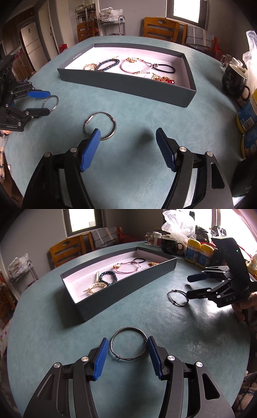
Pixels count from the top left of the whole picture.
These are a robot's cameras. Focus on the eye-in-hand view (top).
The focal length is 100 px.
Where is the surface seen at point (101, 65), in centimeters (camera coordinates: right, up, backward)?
(-7.0, 10.7, -24.4)

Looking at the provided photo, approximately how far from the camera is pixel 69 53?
366mm

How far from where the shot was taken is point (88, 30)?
1.184 m

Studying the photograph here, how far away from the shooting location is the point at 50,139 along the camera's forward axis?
0.398 ft

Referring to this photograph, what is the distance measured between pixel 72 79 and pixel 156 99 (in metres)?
0.188

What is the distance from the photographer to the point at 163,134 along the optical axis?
3.86 inches

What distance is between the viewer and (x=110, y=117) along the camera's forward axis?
147mm

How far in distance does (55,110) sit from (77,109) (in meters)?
0.056

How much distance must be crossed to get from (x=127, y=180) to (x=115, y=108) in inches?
4.20

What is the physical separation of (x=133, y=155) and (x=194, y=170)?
0.088m

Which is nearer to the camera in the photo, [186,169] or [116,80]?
[186,169]

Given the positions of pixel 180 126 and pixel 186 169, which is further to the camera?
pixel 180 126

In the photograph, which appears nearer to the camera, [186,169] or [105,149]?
[186,169]

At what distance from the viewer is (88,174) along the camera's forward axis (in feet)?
0.309

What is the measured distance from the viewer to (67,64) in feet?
0.703

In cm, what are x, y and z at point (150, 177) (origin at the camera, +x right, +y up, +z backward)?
(2.8, -8.5, -9.2)

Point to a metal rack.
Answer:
(112,24)

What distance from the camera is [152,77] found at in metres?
0.180
